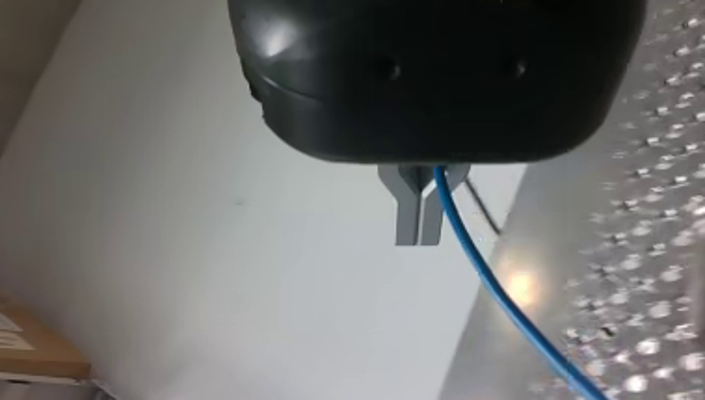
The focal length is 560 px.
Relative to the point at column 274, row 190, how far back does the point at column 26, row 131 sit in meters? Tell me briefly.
The point at column 26, row 131 is farther by 0.63 m.
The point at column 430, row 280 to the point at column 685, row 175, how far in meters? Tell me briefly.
Somewhere around 0.73 m.
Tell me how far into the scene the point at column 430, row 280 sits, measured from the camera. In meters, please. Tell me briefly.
Looks like 1.01 m.
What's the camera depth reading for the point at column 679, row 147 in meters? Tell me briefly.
Depth: 0.30 m.
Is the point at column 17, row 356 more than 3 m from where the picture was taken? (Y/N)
N
